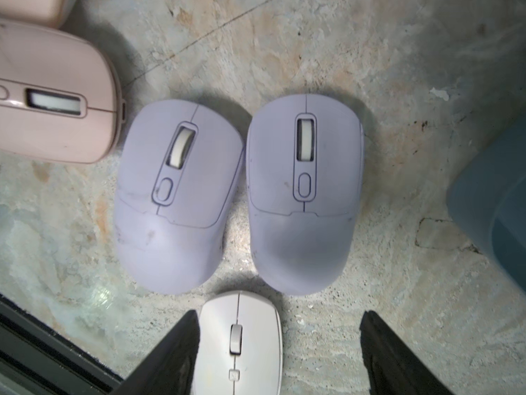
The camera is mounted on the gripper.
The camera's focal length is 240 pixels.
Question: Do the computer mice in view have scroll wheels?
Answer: Yes, each of the mice has a scroll wheel.

Question: So is the pink mouse at <26, 89> closer to the fingertips, or the point at <238, 346>?
Answer: point at <238, 346>

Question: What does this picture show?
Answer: It shows several pastel and white computer mice on a mottled, worn surface, with the dark tips of a gripper at the bottom edge.

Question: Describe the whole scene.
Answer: Two lavender computer mice lie side by side on a stained, mottled grey surface, with a white mouse below them and a pale pink one at the upper left. A blue-grey rounded object is partly visible at the right edge, and a dark rail-like edge crosses the lower left corner. Two dark gripper tips reach in from the bottom, on either side of the white mouse.

